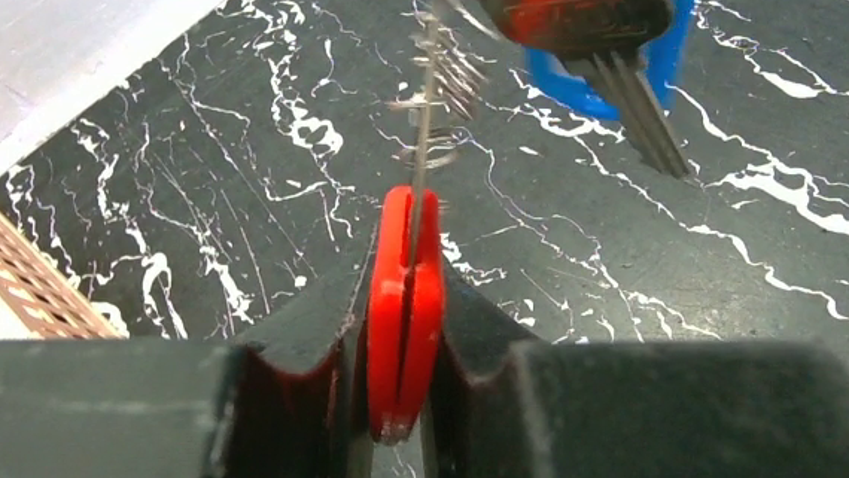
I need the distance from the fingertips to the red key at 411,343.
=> Approximately 6.3 centimeters.
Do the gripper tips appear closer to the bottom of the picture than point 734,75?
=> Yes.
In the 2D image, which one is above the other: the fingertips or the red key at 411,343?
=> The fingertips.
